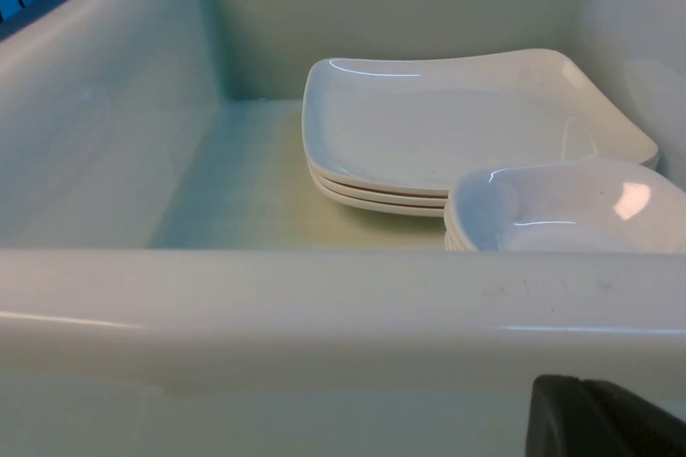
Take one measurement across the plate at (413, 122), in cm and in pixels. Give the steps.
Real size ≈ 23.3 cm
Edges: (303, 131), (624, 116)
Size in pixels = √((624 − 303)² + (131 − 116)²) = 321 px
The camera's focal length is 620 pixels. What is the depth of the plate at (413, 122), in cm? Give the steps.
Distance = focal length × real size / size in pixels = 620 × 23.3 / 321 = 45.0 cm
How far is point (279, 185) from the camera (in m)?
0.46
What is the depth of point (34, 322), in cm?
13.7
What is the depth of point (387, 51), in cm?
56.7
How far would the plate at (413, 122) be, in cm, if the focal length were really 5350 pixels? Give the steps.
Distance = focal length × real size / size in pixels = 5350 × 23.3 / 321 = 388.3 cm
